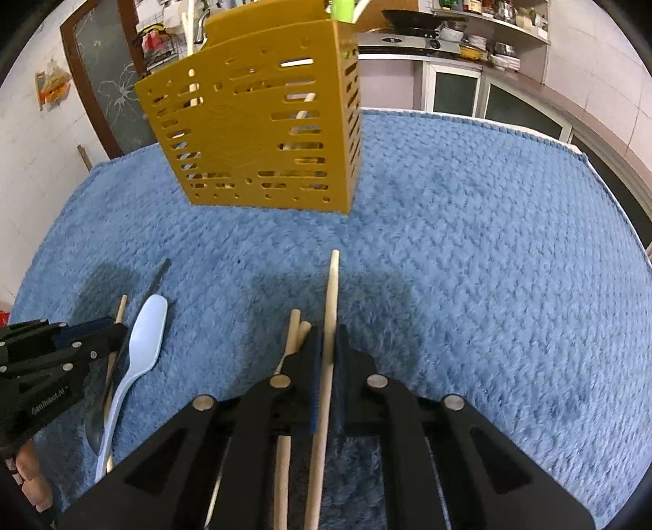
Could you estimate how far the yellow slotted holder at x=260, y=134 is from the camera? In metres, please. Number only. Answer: 0.135
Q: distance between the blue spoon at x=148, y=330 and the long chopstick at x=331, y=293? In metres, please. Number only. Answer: 0.119
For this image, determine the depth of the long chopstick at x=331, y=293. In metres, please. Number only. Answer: 0.132
